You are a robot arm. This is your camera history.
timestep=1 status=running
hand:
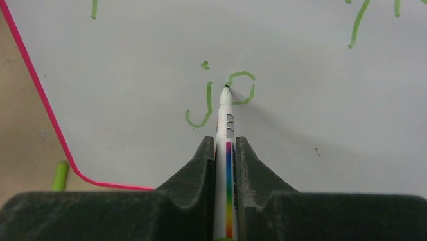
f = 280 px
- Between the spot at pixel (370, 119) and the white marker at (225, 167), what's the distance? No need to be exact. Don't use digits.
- Six inches.
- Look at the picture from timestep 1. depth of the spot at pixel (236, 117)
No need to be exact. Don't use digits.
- Nine inches.
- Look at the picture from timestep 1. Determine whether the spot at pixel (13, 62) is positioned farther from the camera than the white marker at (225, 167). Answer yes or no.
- Yes.
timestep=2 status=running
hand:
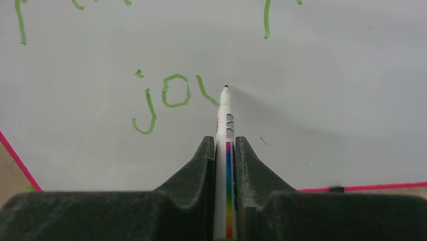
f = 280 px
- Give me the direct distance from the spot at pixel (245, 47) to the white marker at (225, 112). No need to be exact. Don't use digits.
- Two inches.
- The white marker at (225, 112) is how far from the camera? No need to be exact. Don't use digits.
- Seven inches.
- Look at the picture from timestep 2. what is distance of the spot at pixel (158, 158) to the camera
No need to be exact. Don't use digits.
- Ten inches.
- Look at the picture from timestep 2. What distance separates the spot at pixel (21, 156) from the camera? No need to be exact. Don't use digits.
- Eleven inches.
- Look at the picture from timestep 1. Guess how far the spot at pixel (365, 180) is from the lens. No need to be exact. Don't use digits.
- Nine inches.
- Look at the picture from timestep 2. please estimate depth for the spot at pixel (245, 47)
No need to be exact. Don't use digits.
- Eight inches.
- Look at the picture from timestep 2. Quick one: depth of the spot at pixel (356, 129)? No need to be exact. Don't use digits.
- Nine inches.
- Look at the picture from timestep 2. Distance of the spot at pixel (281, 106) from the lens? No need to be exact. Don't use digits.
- Nine inches.
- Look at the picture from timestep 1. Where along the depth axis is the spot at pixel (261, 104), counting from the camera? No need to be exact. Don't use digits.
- Eight inches.
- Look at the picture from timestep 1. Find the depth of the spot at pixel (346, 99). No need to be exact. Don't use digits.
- Eight inches.
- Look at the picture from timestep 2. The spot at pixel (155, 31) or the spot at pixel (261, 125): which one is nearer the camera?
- The spot at pixel (155, 31).
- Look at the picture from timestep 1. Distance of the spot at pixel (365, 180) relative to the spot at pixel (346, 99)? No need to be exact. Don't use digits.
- Three inches.
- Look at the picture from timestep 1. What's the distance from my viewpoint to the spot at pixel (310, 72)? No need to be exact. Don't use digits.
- Seven inches.
